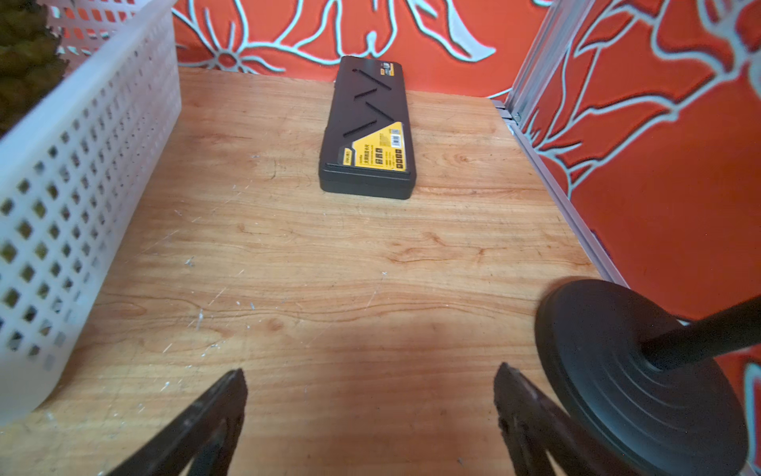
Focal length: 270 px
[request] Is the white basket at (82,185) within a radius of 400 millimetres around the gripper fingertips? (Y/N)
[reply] Y
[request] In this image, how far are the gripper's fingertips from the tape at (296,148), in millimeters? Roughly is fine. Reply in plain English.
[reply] This photo doesn't show any tape.
